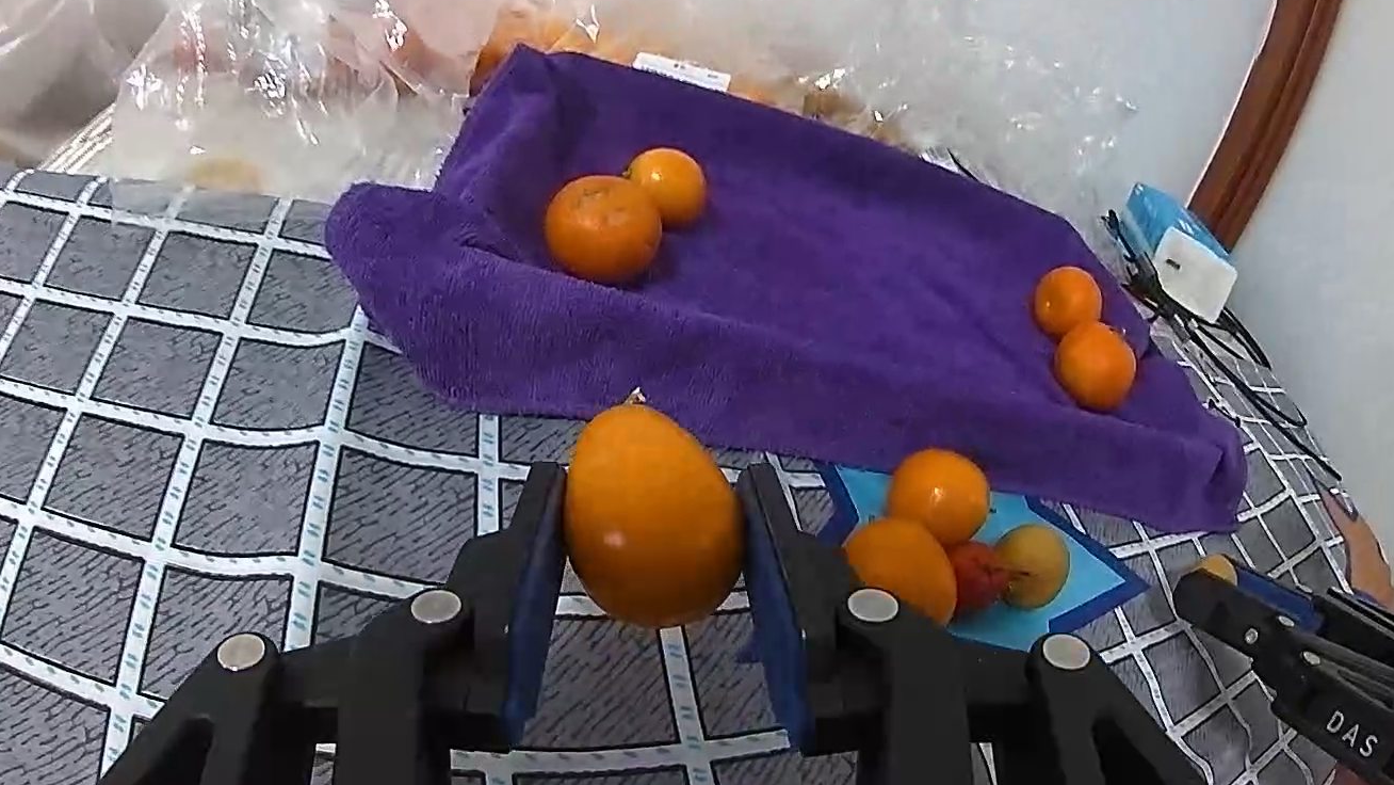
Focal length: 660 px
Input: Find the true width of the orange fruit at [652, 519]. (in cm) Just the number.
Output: 2.9
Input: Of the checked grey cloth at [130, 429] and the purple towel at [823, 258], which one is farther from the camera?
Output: purple towel
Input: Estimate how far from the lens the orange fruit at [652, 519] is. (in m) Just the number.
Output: 0.099
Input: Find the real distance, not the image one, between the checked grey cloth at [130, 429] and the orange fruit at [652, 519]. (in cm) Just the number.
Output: 14.7
